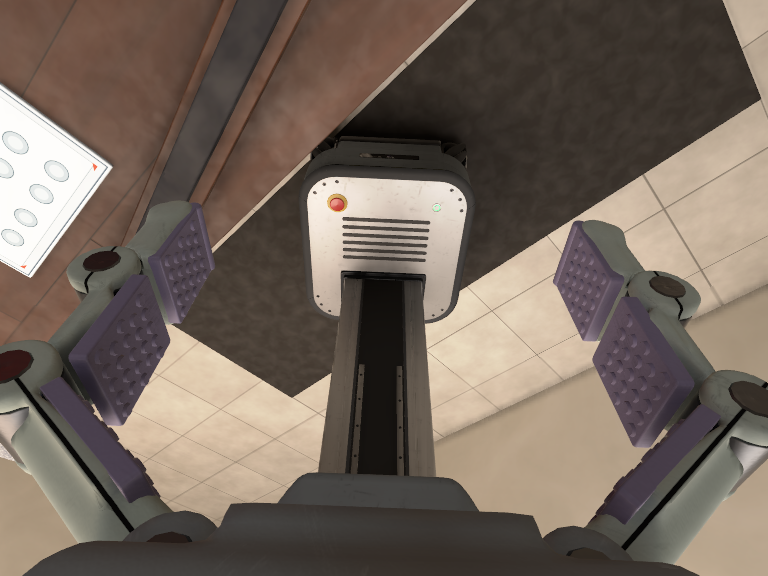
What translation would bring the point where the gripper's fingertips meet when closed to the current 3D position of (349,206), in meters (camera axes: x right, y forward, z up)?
(-0.081, 0.932, 0.176)

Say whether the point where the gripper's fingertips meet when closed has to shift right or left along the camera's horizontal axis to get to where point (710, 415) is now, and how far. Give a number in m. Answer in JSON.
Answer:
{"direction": "right", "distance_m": 0.056}

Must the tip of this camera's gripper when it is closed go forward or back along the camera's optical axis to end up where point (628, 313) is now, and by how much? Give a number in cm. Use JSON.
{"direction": "back", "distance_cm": 3.6}

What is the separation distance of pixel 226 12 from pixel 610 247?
14.69 inches

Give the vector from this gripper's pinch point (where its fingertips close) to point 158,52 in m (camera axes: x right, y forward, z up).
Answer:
(-0.205, 0.277, 0.199)

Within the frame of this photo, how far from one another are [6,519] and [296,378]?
1.502 metres

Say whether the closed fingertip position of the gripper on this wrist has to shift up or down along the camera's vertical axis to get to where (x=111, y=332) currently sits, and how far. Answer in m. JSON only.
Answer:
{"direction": "down", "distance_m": 0.023}

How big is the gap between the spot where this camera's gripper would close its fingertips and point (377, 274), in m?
1.047

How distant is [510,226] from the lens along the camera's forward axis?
1385 mm

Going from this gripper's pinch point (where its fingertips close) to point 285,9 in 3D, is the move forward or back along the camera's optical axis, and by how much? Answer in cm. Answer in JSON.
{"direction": "forward", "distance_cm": 22.6}

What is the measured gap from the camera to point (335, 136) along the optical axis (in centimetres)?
122.0

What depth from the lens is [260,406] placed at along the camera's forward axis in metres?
1.976

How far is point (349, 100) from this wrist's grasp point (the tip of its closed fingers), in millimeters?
345

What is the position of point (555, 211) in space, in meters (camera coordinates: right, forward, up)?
(0.503, 1.350, 0.225)

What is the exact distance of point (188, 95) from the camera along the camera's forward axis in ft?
1.340

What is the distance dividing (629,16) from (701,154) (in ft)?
1.458

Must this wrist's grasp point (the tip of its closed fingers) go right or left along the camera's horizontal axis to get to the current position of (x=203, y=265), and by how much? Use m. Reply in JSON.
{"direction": "left", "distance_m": 0.053}

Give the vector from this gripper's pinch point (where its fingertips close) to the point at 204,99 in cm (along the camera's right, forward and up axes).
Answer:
(-15.2, 24.9, 14.5)

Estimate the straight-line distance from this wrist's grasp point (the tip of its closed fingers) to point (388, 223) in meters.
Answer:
0.969

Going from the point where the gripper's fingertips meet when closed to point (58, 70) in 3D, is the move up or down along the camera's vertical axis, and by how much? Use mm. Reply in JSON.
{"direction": "up", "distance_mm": 188}
